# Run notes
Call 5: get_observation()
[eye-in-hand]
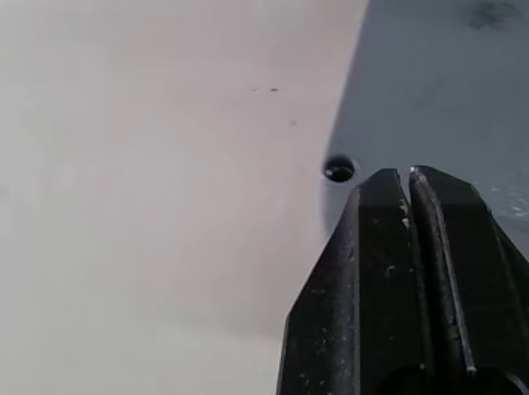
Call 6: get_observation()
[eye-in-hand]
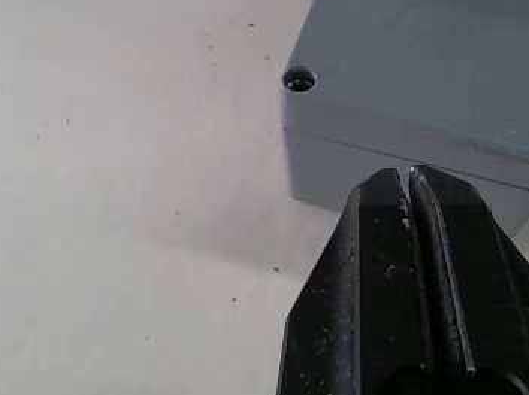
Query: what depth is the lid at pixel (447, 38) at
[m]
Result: The distance from the camera to the lid at pixel (447, 38) comes out to 0.142 metres.
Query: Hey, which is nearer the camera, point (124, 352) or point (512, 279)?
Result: Of point (124, 352) and point (512, 279), the lower depth value goes to point (512, 279).
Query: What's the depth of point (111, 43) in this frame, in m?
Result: The distance from the camera to point (111, 43) is 0.220 metres.
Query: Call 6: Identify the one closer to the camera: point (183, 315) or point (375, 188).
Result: Between point (183, 315) and point (375, 188), the one more in the foreground is point (375, 188).
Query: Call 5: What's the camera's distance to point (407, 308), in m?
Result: The camera is separated from point (407, 308) by 0.063 metres.
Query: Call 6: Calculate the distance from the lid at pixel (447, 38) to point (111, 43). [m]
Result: Measured in 3D, the distance from the lid at pixel (447, 38) to point (111, 43) is 0.129 metres.
